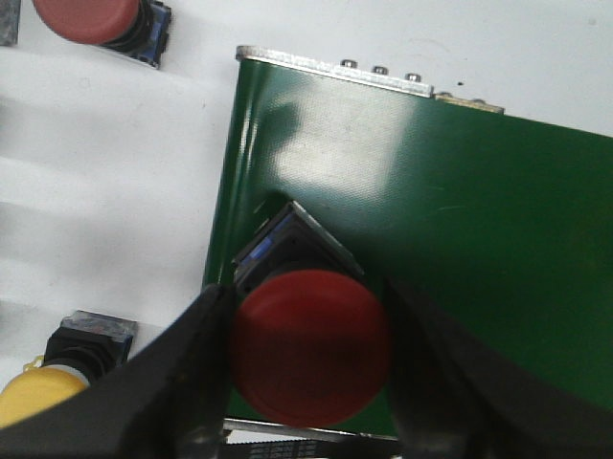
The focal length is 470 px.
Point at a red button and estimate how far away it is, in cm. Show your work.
Position in the image: (309, 341)
Edges: (230, 348), (390, 348)
Apparent size = 390 − 230 = 160 px
Physical size ≈ 3.8 cm
Depth = focal length × physical size ÷ apparent size = 470 × 3.8 ÷ 160 = 11.2 cm
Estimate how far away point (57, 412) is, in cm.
6.6
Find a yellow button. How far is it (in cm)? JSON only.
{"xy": [39, 387], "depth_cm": 18.9}
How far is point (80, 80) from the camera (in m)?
0.247
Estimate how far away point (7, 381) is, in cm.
26.5
